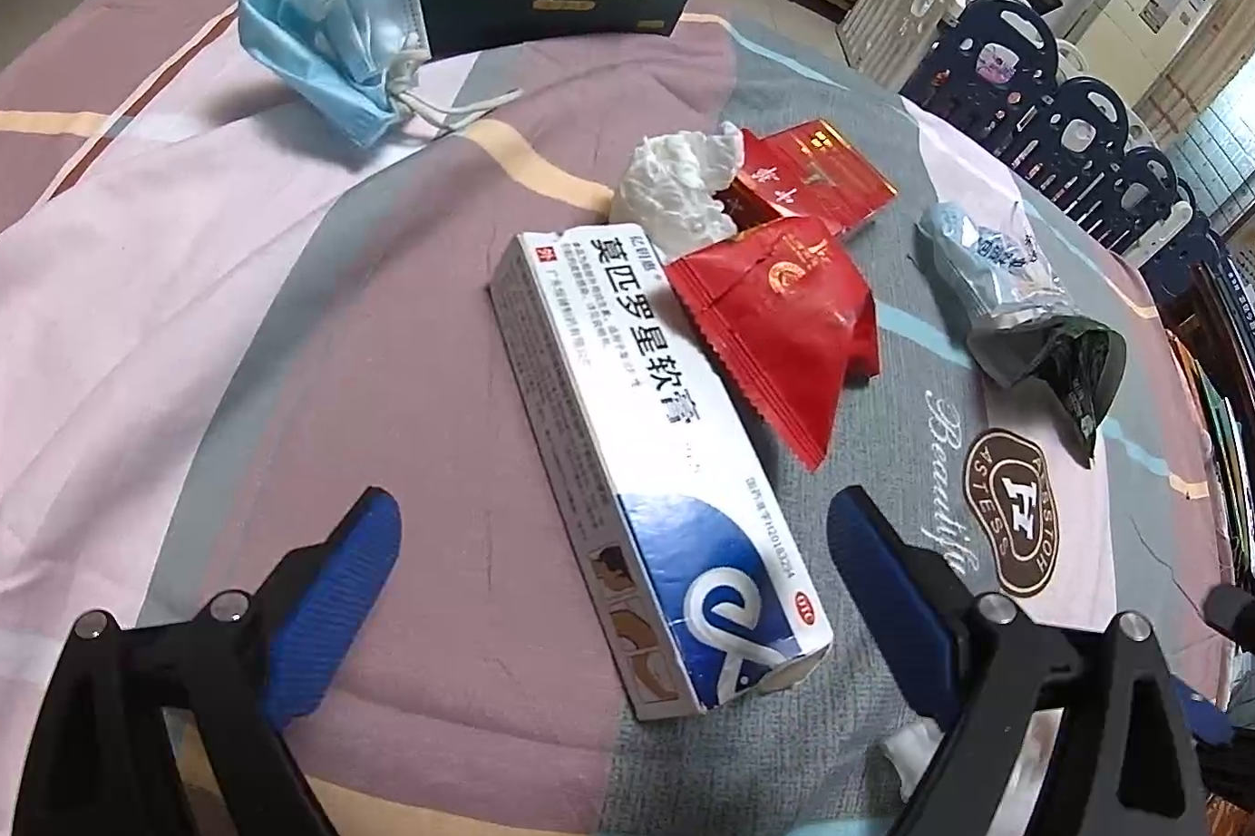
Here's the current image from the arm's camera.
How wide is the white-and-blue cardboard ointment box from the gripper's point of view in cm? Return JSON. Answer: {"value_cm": 5.1}
